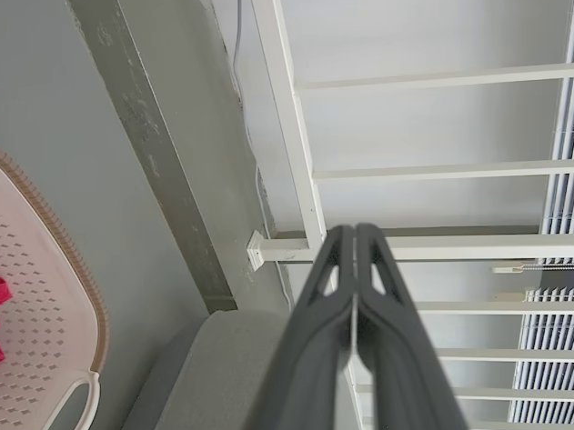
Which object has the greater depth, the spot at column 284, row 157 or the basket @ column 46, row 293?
the spot at column 284, row 157

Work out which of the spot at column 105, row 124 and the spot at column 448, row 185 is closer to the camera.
the spot at column 105, row 124

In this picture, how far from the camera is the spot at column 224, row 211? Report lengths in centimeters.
94.5 centimetres

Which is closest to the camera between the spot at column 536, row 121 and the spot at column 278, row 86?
the spot at column 278, row 86

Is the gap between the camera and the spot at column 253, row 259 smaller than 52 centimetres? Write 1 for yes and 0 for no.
0

